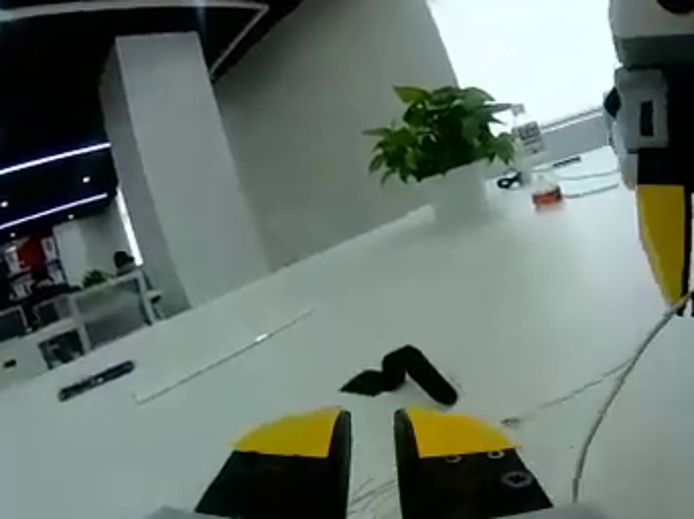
Determine whether point (479, 394) is located at a distance greater than 0.6 meters from the camera. Answer: No.
For point (285, 88) and point (47, 250), which is farther from the camera? Answer: Point (47, 250).
How far away does point (132, 313) sit from the point where this was shot? Answer: 2.12 meters.
Find the distance between point (9, 248) and the camera. Answer: 4.36 meters.
How much distance separates the camera from point (193, 256)? Answer: 2.82 meters.
how far away is point (157, 475) from the camera in this shot Answer: 0.27 meters.
Checking: how far is point (132, 313) from point (285, 88)? Answer: 2.20 meters.
